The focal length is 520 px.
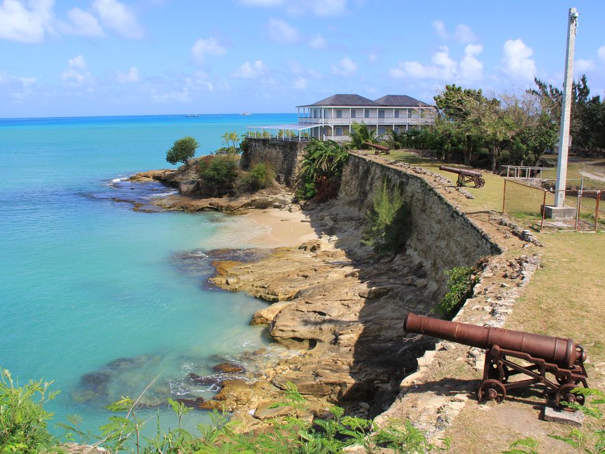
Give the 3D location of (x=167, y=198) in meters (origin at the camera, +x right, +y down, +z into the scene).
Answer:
(-10.82, -2.33, 42.27)

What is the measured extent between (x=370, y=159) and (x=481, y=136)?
647 centimetres

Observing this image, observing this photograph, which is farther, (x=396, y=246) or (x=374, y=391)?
(x=396, y=246)

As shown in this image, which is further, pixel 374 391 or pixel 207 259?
pixel 207 259

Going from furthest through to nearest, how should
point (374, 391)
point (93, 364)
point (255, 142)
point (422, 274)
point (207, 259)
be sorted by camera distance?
point (255, 142)
point (207, 259)
point (422, 274)
point (93, 364)
point (374, 391)

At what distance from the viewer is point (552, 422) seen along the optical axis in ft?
21.2

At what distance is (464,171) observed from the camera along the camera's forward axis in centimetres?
2175

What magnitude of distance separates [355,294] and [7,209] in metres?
34.3

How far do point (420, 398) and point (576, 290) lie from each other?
5.39 meters

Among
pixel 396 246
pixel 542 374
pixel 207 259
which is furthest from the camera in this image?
pixel 207 259

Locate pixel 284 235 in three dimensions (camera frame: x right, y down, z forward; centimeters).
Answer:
(-98, 47, 2884)

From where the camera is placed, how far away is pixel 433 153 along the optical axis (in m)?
34.9

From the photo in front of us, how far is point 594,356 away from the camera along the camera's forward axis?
804 centimetres

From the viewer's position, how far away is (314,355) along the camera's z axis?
14.2 m

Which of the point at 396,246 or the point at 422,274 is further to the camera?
the point at 396,246

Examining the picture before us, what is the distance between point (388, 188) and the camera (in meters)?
25.8

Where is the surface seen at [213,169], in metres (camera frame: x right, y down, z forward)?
(-6.97, -4.55, 41.24)

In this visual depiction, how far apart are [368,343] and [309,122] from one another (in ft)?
117

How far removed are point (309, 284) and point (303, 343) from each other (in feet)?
13.5

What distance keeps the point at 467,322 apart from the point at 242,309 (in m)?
10.6

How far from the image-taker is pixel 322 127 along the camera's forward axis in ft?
151

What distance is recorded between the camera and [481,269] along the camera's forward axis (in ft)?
40.8

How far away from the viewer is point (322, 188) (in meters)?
35.5
